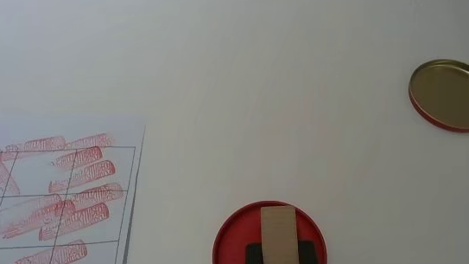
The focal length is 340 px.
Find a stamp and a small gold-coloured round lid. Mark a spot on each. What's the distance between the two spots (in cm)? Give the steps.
Stamp: at (281, 252), depth ≈ 16.1 cm
Small gold-coloured round lid: at (453, 96), depth ≈ 25.2 cm
Gap across the image ≈ 16.1 cm
Depth gap = 25.2 - 16.1 = 9.1 cm
Straight-line distance = √(gap across the image² + depth gap²) = √(16.1² + 9.1²) = 18.5 cm
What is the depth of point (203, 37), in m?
0.27
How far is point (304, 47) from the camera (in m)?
0.27
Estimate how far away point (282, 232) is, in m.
0.17
